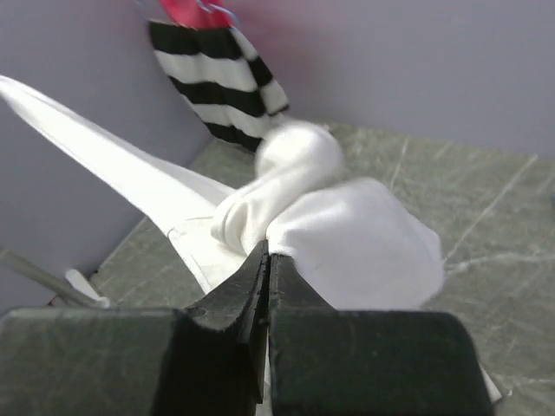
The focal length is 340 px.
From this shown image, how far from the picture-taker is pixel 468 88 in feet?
1.990

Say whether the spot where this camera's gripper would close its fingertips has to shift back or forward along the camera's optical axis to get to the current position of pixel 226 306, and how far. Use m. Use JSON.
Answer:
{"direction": "back", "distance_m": 0.071}

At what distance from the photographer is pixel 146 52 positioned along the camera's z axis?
2.740ft

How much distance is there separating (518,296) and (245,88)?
56.9cm

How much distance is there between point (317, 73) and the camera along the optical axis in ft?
2.582

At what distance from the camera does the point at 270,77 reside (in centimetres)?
64.5

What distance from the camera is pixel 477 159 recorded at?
667mm

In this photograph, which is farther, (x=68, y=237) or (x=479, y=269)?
(x=68, y=237)

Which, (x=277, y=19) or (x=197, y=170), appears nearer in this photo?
(x=277, y=19)

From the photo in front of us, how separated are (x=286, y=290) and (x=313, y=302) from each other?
10mm

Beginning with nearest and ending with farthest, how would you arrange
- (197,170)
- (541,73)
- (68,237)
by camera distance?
(541,73) → (68,237) → (197,170)

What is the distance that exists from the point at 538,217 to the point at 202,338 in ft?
2.206

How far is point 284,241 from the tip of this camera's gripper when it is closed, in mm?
13

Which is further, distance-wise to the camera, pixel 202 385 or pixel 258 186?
pixel 258 186

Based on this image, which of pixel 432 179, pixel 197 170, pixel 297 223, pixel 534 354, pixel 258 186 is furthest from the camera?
pixel 197 170

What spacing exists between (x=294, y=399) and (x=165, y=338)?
0.044ft

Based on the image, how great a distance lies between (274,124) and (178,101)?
36.5 centimetres

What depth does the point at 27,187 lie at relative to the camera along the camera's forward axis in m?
0.726

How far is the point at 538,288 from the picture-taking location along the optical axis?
497mm

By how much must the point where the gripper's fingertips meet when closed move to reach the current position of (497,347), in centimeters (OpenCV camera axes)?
(30.2, 17.9, 32.0)

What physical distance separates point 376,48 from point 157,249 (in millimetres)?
654

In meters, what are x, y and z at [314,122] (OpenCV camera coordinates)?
(0.081, -0.226, 0.921)

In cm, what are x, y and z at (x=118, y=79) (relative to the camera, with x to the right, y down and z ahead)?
(-39.5, -30.3, 80.5)

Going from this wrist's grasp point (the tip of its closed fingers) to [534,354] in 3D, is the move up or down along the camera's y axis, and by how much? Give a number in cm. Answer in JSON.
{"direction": "down", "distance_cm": 17.9}

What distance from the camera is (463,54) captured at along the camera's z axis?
22.23 inches

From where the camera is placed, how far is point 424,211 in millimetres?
639

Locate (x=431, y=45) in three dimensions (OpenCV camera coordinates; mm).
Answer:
(254, -278, 583)
